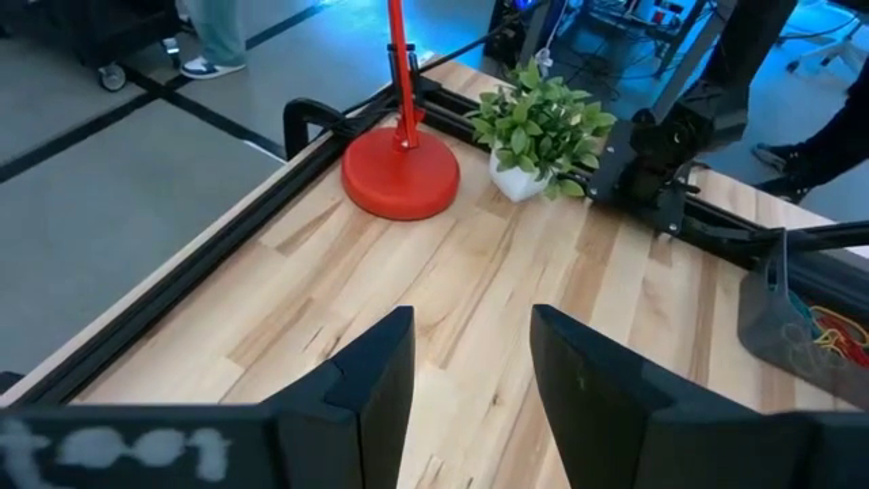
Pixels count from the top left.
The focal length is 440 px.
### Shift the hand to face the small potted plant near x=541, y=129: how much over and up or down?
Right by 3.9 in, up by 0.6 in.

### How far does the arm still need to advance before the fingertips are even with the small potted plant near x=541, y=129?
About 15.2 in.

